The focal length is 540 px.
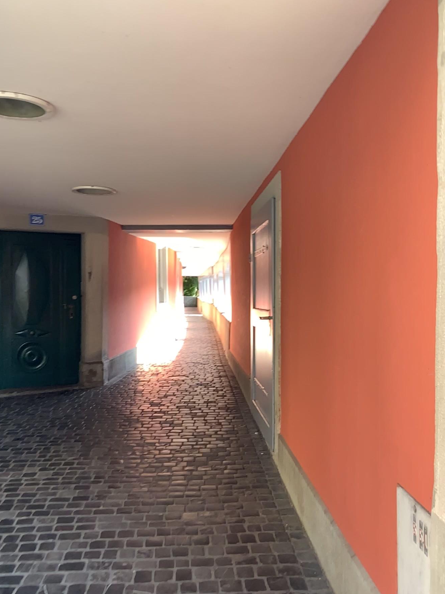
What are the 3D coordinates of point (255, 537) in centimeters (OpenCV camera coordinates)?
(17, 122, 271)

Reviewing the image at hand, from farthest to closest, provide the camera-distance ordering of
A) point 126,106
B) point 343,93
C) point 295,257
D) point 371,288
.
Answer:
point 295,257, point 126,106, point 343,93, point 371,288

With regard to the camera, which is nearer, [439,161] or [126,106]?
[439,161]

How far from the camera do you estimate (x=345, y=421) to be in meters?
2.18

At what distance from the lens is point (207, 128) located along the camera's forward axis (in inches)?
118

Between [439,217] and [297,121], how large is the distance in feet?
5.65

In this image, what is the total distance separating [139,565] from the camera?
8.05 feet

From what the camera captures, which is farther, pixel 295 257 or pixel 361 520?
pixel 295 257

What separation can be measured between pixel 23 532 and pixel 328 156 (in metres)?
2.42

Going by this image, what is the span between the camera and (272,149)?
3411 mm

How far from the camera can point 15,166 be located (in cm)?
381

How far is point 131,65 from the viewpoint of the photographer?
7.05 ft

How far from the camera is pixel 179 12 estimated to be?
5.69 ft

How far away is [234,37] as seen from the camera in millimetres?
1916

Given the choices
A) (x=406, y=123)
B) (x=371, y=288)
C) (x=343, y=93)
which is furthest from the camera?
(x=343, y=93)

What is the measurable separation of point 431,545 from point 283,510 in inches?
71.2

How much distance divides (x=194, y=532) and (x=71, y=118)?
222cm

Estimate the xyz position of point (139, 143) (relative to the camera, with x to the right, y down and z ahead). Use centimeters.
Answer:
(-51, -93, 329)

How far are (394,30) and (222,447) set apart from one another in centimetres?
322

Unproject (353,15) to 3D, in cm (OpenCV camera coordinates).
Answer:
(43, -92, 177)

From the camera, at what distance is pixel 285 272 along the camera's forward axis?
3.37 meters

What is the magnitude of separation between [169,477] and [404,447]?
2250 millimetres

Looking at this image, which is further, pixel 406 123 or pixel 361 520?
pixel 361 520
